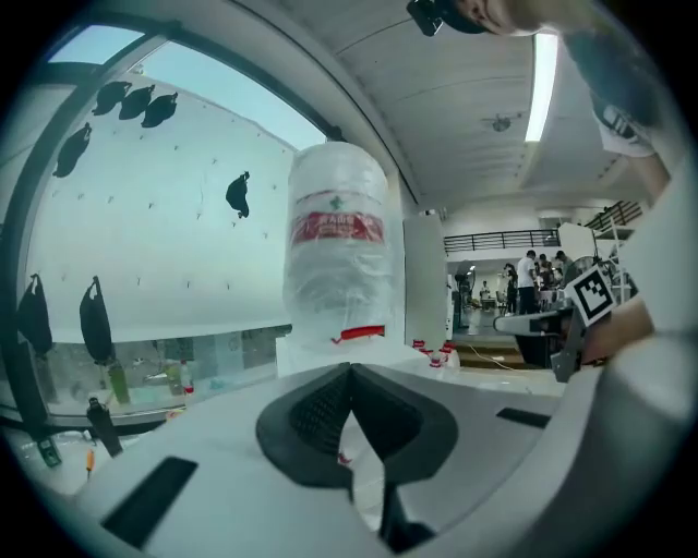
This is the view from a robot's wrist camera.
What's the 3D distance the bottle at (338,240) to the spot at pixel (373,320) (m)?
0.17 m.

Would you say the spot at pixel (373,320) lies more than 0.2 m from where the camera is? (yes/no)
Yes.

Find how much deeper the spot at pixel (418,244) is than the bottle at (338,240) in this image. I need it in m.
1.43 m.

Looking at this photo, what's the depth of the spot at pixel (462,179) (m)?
2.13 m.

